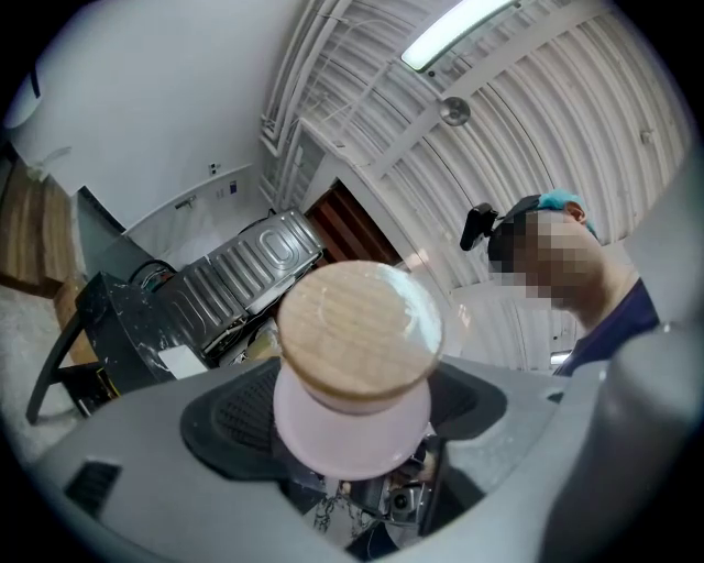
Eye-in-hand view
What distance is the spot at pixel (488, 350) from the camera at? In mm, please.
That's 2012 millimetres.
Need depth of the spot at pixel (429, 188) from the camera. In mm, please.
It's about 1378 millimetres away.
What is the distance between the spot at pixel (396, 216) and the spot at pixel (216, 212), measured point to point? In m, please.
The distance is about 2.974 metres.
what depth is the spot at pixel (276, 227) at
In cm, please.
Depth: 123.1 centimetres.
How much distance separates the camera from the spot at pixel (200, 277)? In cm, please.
The depth is 88.2 centimetres.
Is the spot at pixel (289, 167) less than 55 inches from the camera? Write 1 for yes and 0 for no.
0
